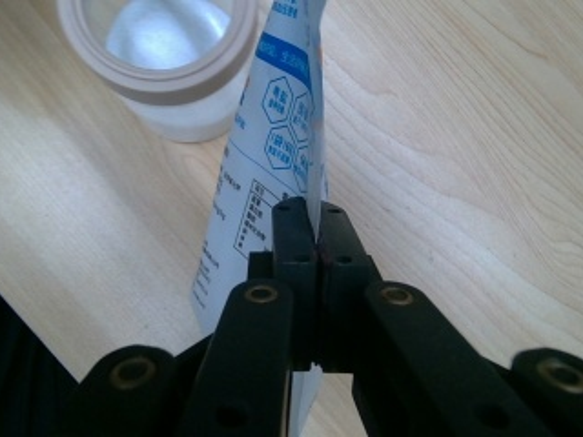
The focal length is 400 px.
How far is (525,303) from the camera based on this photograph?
0.268m

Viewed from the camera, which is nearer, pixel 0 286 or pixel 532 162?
pixel 0 286

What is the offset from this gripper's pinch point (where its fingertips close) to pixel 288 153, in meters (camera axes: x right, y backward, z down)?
(-0.004, -0.018, -0.028)

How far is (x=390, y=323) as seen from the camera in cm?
6.7

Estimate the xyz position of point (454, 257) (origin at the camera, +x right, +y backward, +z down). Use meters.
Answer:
(0.106, -0.263, 0.026)

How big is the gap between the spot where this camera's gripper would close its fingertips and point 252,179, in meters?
0.049

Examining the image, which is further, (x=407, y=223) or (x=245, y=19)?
(x=407, y=223)

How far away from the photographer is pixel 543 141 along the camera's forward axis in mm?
272

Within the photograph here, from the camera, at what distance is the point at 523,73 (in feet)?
0.892

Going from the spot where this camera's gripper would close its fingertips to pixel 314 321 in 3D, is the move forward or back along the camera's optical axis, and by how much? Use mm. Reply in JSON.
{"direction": "back", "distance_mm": 29}

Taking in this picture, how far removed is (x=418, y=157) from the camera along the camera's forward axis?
262mm

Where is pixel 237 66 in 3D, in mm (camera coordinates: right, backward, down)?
(-23, -167, -65)

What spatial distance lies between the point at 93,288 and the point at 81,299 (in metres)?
0.010

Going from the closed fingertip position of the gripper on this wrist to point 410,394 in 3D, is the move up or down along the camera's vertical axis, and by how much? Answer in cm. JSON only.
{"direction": "down", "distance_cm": 1.8}

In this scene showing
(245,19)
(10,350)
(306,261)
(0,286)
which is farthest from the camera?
(10,350)

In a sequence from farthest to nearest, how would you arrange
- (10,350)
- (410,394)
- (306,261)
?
1. (10,350)
2. (306,261)
3. (410,394)

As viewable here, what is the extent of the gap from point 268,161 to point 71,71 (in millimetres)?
177

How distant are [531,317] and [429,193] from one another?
0.351 ft

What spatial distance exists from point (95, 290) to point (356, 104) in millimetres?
202

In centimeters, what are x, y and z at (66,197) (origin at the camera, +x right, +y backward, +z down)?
(-13.9, -23.7, -1.3)

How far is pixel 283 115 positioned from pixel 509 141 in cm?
20.7

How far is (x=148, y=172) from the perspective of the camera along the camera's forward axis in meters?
0.243

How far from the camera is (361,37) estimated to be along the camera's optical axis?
0.853 feet

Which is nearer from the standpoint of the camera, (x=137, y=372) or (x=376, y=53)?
(x=137, y=372)

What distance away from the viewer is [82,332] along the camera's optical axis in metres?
0.237

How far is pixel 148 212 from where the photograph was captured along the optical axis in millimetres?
242

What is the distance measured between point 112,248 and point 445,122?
22.9cm
